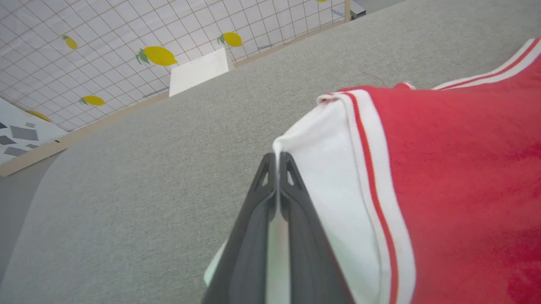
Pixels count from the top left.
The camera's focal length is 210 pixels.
The surface at [84, 11] sits 547 mm from the camera.
The surface at [282, 128] sits 202 mm from the camera.
The surface at [133, 31] sits 621 mm from the camera.
The surface at [273, 90] sits 238 mm from the camera.
The surface at [154, 72] sits 744 mm from the camera.
The surface at [265, 86] sits 248 mm from the camera.
As far as I can tell, the surface at [133, 145] is 261 mm from the camera.
The straight-line distance between the surface at [133, 145] and the surface at [265, 86] is 184 mm.
